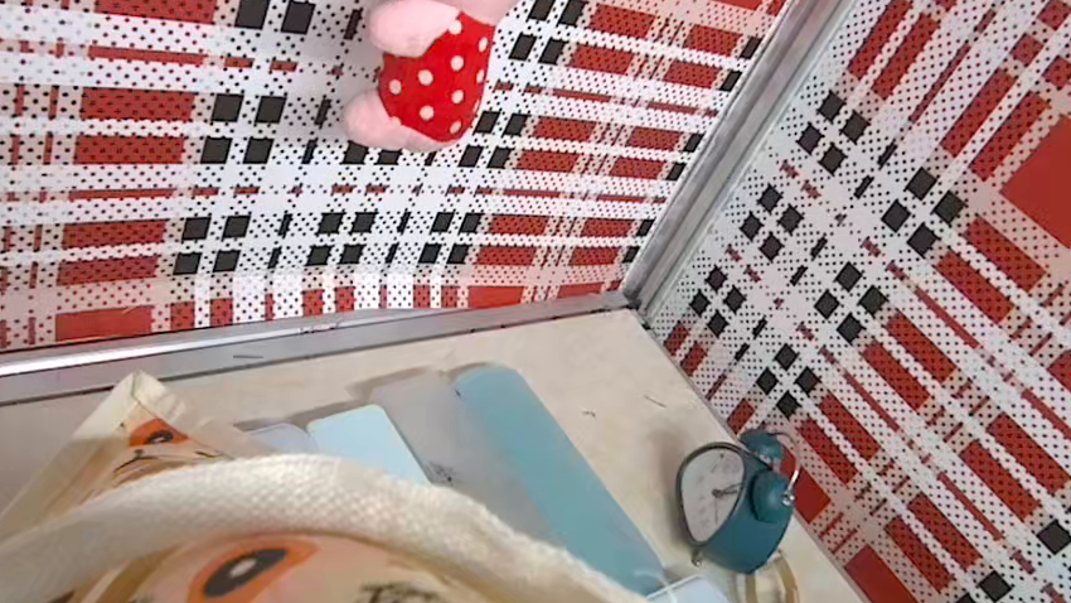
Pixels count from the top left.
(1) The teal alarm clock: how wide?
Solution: 3.6 inches
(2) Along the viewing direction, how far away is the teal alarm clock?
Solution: 26.4 inches
